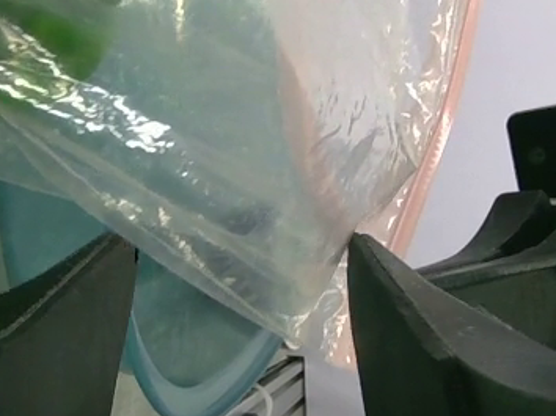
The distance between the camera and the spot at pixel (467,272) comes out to 17.9 cm.
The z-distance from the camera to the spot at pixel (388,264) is 12.1 cm.
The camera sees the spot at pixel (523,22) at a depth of 66.7 cm.
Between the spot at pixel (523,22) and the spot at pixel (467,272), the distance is 57.8 cm.
